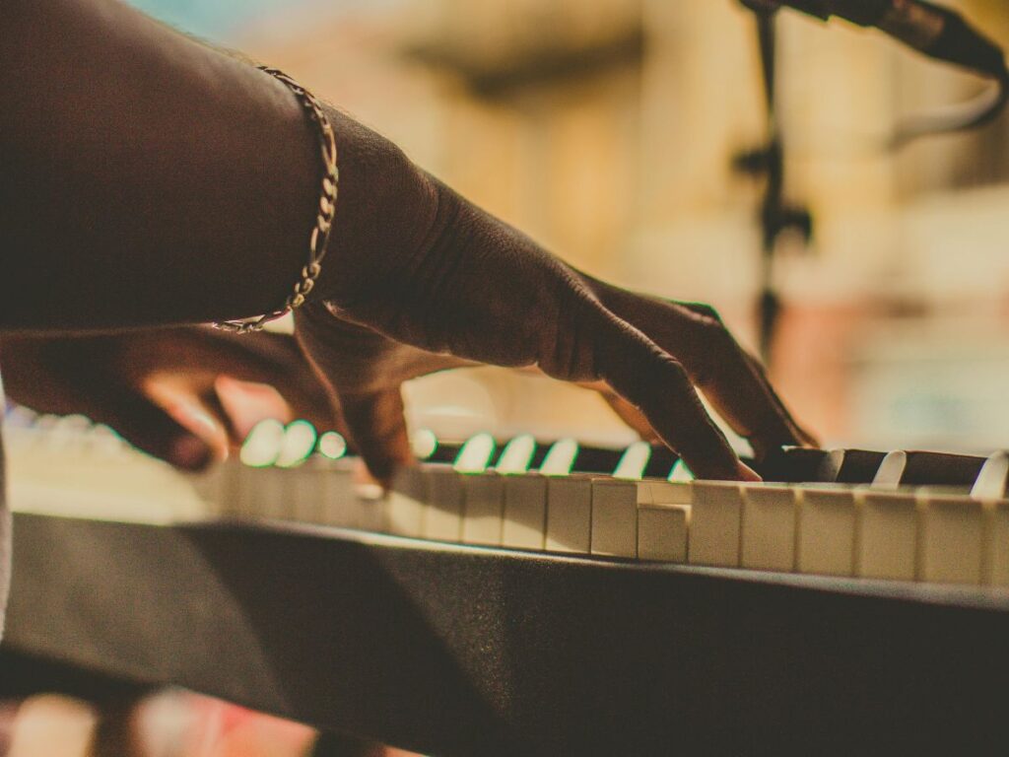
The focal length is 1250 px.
Input: Does the white piano key near (952, 538) lie farther from the camera than pixel (102, 586)? (yes/no)
Output: no
Input: How far does the camera sit from the black piano key near (940, 469)?
Output: 31.4 cm
Input: how far away is pixel (169, 155) from the camera in this shot
Output: 27.7 cm
Input: Straight-line distance, the black piano key near (940, 469) to the white piano key near (952, 538)?
Output: 4.4 cm
